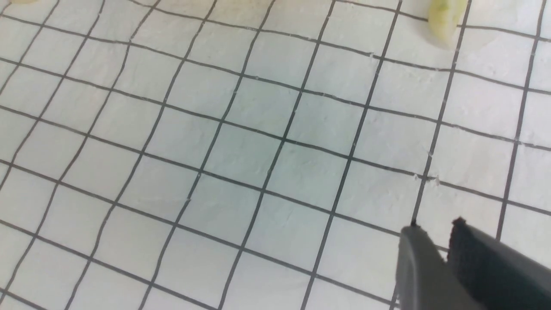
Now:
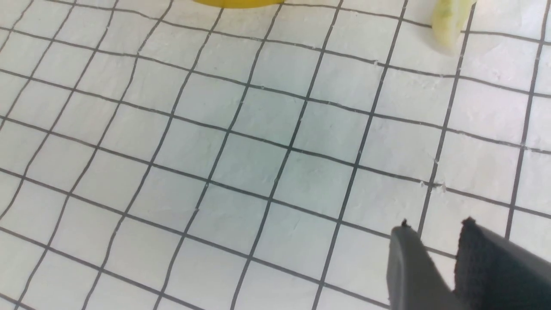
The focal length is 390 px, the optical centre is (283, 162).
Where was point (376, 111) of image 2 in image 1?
[371, 103]
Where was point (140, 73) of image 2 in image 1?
[132, 61]
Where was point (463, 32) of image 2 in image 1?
[459, 26]
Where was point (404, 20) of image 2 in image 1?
[400, 13]
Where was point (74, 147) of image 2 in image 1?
[64, 134]
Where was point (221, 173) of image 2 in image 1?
[214, 163]
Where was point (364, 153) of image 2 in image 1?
[359, 145]
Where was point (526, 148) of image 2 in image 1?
[519, 143]
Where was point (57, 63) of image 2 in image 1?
[47, 48]
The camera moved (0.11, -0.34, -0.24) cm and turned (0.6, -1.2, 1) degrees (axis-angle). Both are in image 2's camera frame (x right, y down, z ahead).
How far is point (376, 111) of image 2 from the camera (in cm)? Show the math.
In image 1: (371, 103)
Lens distortion: small
Without the rotation = (371, 103) rotated by (-0.6, 1.2, -1) degrees = (378, 105)
Shift in y = 105 - 111 = -6 px, too small to triangulate
Depth ≈ 28.3 cm
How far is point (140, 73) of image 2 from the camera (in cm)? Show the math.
In image 1: (132, 61)
Lens distortion: small
Without the rotation = (132, 61) rotated by (-0.6, 1.2, -1) degrees = (140, 69)
Shift in y = 69 - 73 = -4 px, too small to triangulate
Depth ≈ 32.8 cm
